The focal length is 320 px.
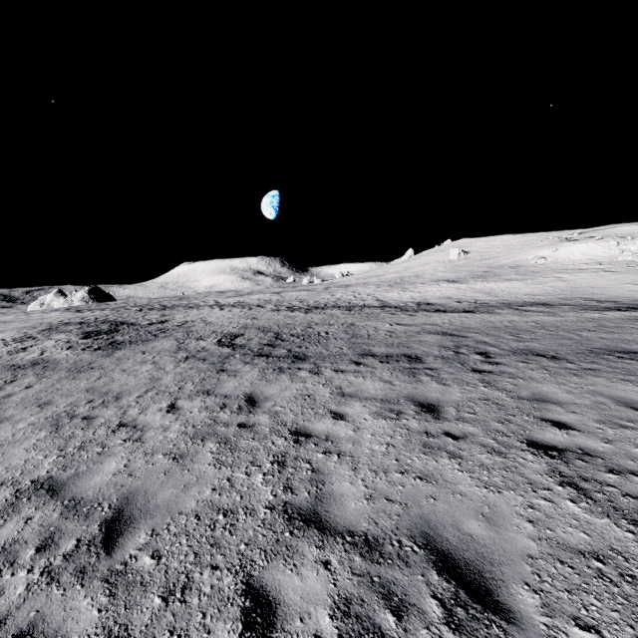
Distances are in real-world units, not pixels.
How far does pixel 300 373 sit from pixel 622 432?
7438mm

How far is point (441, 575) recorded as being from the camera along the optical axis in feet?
10.2

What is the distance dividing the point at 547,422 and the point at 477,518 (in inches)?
130

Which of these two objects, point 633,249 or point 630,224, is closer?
point 633,249

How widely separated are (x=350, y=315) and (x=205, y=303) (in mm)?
34315

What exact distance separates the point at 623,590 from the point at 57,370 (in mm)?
16519

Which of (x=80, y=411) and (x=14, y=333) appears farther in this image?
(x=14, y=333)

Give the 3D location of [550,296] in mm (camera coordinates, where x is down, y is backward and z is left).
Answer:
(-1815, -25812, -18754)

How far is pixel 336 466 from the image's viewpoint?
5047 millimetres

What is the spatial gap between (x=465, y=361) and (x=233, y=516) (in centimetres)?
849

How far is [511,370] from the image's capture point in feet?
29.7

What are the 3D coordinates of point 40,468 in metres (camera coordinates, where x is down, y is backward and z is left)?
(2.61, -5.59, 4.88)

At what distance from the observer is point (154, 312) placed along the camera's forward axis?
132 ft

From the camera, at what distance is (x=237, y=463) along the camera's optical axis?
5.32 meters

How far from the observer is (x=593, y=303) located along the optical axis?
68.9ft

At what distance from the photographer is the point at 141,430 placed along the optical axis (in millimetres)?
6824

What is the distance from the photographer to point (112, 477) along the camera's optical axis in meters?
5.17

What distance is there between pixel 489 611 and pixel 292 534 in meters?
2.04

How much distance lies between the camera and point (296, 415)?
7043mm

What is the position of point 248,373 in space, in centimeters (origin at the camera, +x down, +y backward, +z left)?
(179, -1052, 232)

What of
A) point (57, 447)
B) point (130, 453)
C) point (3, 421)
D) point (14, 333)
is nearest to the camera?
point (130, 453)

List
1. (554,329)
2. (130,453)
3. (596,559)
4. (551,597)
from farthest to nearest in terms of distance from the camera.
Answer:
(554,329) → (130,453) → (596,559) → (551,597)

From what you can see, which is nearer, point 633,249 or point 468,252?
point 633,249
